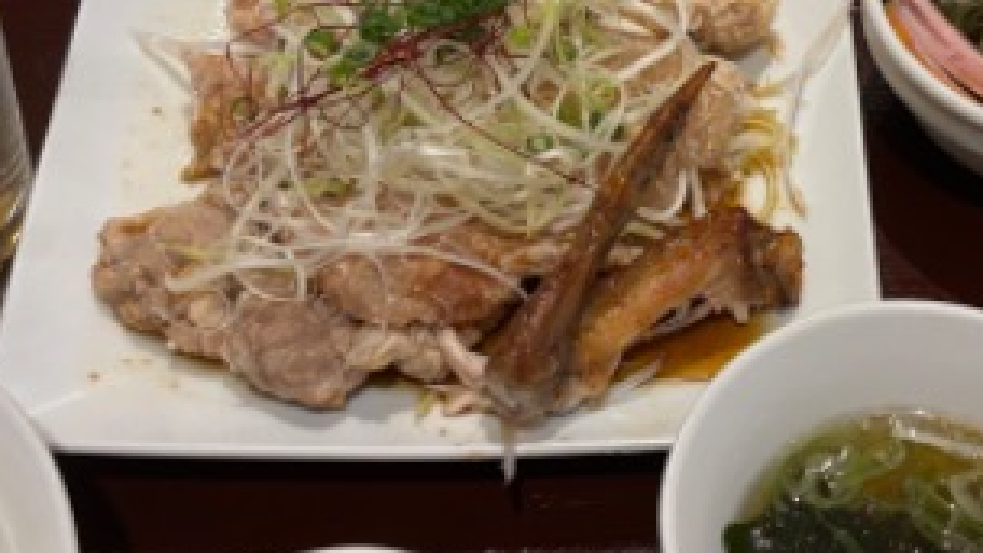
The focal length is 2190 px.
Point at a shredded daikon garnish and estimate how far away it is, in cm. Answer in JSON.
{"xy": [470, 79], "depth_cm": 58.8}
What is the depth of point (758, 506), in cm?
48.4
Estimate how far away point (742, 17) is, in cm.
59.1
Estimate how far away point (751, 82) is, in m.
0.596
